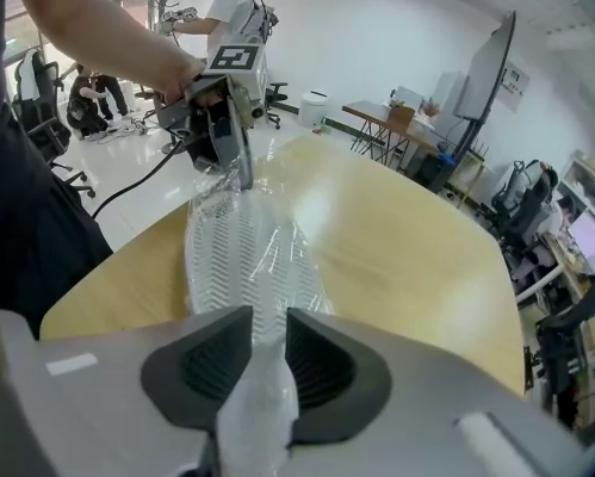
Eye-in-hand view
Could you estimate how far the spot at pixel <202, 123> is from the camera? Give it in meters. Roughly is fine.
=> It's 0.19 meters away.
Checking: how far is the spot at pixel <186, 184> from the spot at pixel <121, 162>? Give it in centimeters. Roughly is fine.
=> roughly 98 centimeters
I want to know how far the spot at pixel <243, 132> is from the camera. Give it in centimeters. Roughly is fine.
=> It's about 22 centimeters away.
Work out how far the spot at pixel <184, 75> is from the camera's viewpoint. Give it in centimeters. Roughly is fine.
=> Approximately 14 centimeters.
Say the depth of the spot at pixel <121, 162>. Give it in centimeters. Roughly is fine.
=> About 125 centimeters.
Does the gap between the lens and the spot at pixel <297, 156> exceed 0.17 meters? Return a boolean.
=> true
